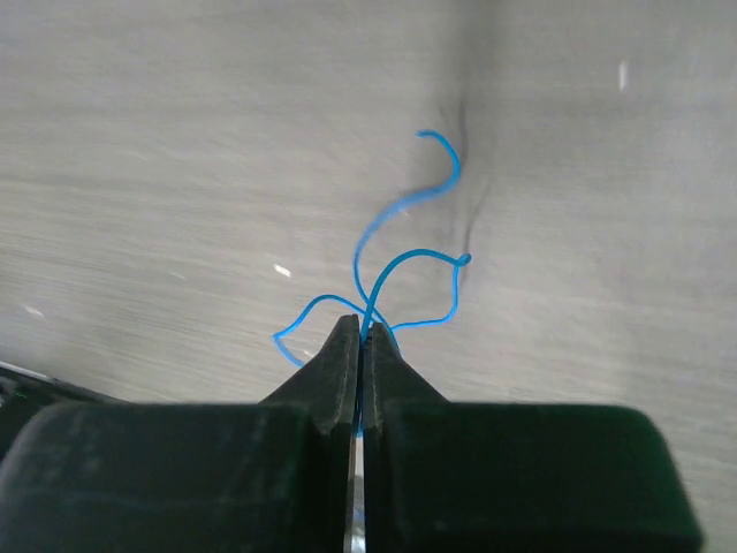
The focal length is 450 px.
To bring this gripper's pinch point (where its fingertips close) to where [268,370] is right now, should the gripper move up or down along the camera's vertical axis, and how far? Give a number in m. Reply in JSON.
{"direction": "down", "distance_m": 0.045}

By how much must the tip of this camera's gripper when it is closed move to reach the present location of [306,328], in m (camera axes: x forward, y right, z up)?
(0.110, -0.034, -0.012)

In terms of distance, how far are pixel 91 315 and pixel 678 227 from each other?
37.4 cm

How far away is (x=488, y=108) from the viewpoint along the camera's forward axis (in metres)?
0.154

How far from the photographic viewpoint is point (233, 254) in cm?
24.4

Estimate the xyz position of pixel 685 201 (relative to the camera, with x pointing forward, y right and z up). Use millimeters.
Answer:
(149, 105, 25)

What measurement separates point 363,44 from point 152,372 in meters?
0.313

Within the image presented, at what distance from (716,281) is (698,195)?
0.037m

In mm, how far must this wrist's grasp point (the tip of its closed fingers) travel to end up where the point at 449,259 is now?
65

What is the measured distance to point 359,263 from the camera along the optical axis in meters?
0.216

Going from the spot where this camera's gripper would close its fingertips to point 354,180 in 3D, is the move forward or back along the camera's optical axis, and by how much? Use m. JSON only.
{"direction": "forward", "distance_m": 0.041}

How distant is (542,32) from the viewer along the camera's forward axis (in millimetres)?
135

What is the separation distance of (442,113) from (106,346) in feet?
1.100

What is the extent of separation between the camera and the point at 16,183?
0.906 feet

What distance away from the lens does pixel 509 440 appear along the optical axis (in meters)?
0.033

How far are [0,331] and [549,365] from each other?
0.484m

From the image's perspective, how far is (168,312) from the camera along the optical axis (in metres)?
0.301

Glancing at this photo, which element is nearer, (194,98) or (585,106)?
(585,106)

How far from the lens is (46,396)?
455 millimetres

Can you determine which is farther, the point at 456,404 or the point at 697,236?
the point at 697,236

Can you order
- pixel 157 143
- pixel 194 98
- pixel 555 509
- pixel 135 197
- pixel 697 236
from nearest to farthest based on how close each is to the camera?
1. pixel 555 509
2. pixel 697 236
3. pixel 194 98
4. pixel 157 143
5. pixel 135 197

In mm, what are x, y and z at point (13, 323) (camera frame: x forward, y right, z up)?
(403, -322, -42)

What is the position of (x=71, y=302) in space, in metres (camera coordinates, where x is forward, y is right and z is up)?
(0.341, -0.227, -0.020)

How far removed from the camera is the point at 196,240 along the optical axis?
0.814 feet

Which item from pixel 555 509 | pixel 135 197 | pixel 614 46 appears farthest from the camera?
pixel 135 197

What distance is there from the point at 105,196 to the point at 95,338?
16.3 cm

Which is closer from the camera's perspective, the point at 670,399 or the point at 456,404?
the point at 456,404
